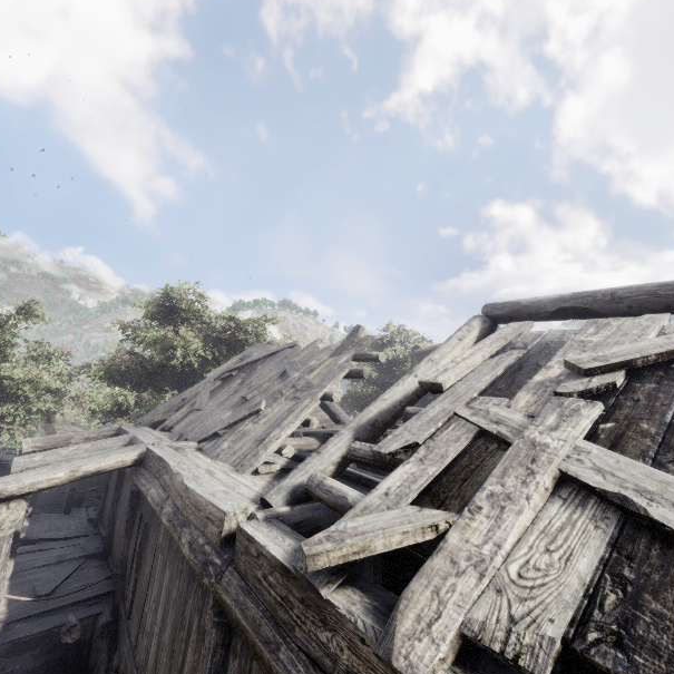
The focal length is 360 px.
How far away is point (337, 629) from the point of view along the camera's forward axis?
2.17 m

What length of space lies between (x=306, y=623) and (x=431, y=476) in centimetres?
137

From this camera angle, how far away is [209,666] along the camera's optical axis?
3266 millimetres

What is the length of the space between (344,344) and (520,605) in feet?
23.9

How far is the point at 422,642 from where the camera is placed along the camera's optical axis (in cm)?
177

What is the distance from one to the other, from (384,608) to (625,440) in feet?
6.85

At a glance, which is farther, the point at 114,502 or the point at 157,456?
the point at 114,502

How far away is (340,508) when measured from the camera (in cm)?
308

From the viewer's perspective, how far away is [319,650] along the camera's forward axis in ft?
7.38

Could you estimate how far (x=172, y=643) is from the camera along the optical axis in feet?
14.2

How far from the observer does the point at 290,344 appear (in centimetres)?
1167

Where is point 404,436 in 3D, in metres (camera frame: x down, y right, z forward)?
(1.02, 0.68, 3.60)

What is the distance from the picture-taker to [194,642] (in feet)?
12.6

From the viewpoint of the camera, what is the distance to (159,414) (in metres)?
11.5

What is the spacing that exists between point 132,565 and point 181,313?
42.1 feet

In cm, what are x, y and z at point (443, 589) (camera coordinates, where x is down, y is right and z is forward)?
(142, 59, 198)

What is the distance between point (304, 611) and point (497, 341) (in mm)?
4221

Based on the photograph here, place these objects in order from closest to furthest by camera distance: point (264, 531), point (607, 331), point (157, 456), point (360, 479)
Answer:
1. point (264, 531)
2. point (607, 331)
3. point (360, 479)
4. point (157, 456)

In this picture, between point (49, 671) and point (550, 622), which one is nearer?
point (550, 622)

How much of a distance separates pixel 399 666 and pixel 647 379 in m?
3.19

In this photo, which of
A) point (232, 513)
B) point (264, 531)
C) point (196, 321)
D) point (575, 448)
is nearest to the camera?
point (575, 448)

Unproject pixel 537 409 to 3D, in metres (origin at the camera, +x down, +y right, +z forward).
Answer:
(0.68, 1.84, 3.32)

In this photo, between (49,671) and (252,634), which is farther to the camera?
(49,671)
